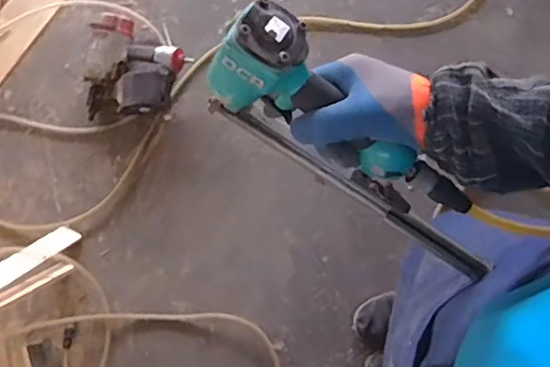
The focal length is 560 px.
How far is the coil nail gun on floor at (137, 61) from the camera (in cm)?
158.4
